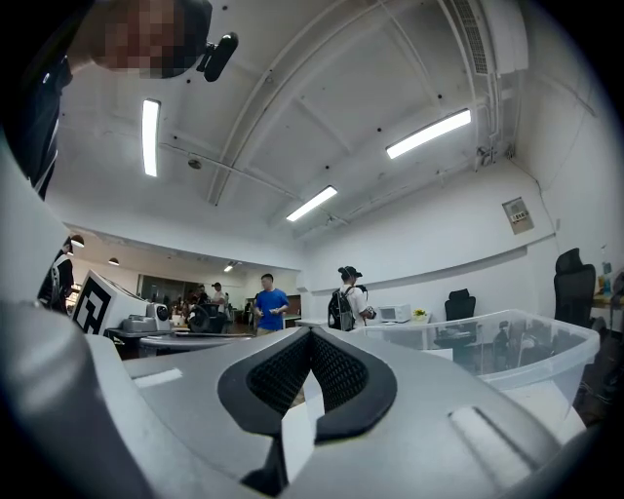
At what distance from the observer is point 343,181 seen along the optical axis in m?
2.628

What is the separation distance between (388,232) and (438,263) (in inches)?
44.09

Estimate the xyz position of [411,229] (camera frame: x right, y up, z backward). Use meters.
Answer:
(1.866, 0.431, -2.446)

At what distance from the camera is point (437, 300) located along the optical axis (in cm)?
197.1

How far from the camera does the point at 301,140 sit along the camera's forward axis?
1.924 m

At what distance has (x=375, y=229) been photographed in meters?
3.018

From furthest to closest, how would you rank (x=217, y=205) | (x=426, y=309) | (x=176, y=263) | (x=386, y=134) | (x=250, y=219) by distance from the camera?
1. (x=176, y=263)
2. (x=250, y=219)
3. (x=217, y=205)
4. (x=426, y=309)
5. (x=386, y=134)

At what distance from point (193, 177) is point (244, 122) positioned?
167.7cm

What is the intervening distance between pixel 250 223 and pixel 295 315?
3.013m

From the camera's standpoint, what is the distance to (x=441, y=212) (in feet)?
6.757

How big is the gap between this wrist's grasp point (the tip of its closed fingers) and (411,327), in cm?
61.4

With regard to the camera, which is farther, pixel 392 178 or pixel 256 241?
pixel 256 241

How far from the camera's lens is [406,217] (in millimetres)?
2554

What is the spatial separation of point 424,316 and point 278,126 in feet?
11.037

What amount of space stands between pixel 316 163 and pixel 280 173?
0.696 m

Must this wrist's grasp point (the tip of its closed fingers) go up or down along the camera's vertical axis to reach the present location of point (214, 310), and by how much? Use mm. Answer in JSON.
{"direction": "down", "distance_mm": 656}

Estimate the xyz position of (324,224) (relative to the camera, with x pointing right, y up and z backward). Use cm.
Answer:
(28.9, 68.4, -357.1)

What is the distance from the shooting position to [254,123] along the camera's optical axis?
147.7cm

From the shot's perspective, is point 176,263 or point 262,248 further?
point 176,263

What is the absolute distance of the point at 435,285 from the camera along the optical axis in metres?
2.043

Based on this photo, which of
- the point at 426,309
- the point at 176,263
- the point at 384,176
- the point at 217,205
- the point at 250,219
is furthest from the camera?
the point at 176,263

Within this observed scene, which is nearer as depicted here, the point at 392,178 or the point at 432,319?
the point at 432,319

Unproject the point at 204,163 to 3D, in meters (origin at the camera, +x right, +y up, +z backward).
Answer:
(-1.954, 1.616, -2.071)

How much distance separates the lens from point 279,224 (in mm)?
3820

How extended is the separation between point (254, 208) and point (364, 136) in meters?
2.782

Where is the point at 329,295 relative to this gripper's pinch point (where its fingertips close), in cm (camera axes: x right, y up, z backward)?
(43.8, -107.3, -361.7)

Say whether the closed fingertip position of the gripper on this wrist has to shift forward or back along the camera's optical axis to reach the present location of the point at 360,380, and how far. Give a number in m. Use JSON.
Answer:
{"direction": "back", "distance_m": 0.045}
